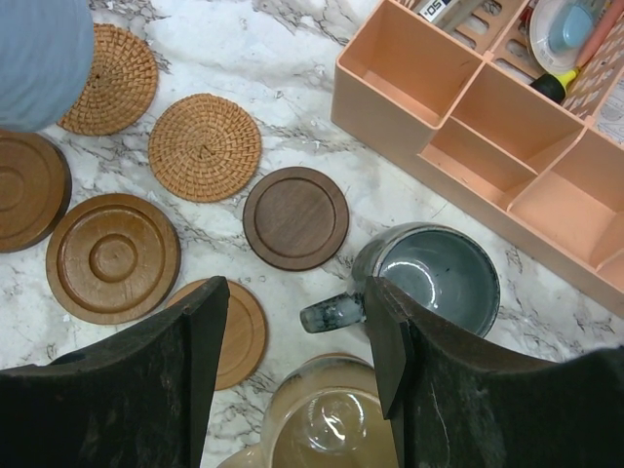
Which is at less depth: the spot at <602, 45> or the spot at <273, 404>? spot at <273, 404>
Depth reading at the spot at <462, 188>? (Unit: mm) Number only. 299
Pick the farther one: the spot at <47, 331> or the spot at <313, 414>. spot at <47, 331>
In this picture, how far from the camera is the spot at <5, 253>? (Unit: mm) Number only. 324
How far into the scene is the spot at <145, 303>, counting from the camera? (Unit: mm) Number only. 311
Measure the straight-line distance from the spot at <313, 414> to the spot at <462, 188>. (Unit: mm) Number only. 202
